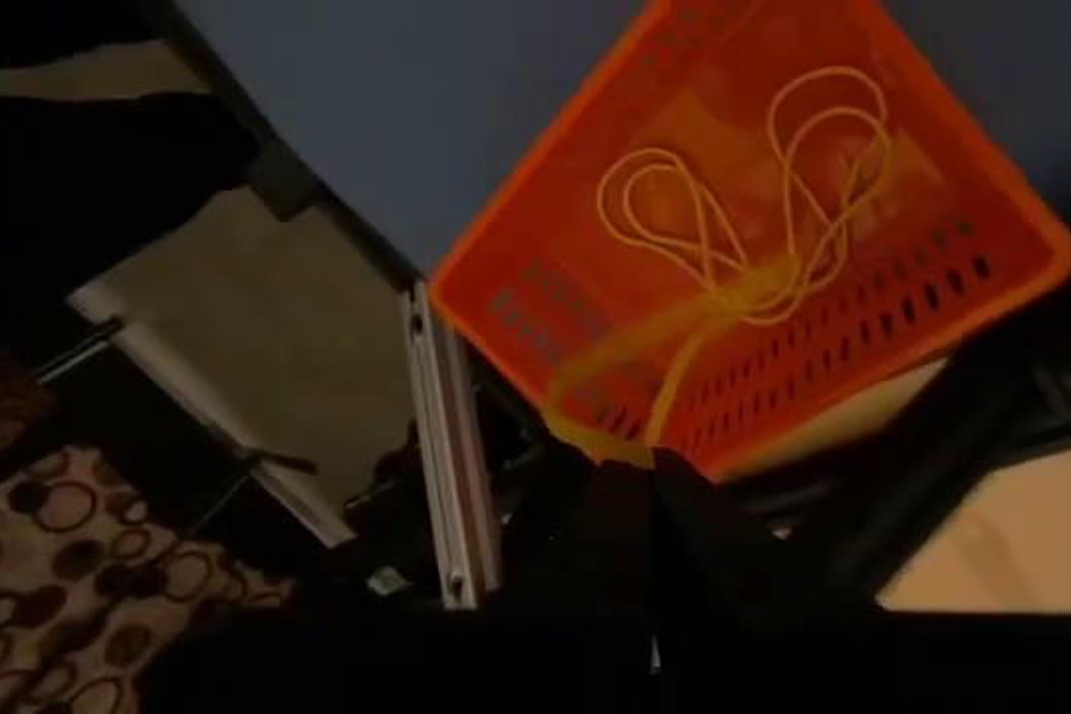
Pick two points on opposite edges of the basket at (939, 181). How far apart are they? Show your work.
True span ≈ 15.0 cm
Opposite edges: (540, 407), (935, 76)
Span in pixels = √((935 - 540)² + (407 - 76)²) = 515 px
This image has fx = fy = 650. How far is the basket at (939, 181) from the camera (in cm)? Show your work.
Distance from the camera = focal length × true span / span in pixels = 650 × 15.0 / 515 = 18.9 cm
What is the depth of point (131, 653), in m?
1.488
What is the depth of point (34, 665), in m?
1.341
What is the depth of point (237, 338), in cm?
157.0
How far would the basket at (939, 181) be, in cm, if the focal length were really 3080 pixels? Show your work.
Distance from the camera = focal length × true span / span in pixels = 3080 × 15.0 / 515 = 89.7 cm
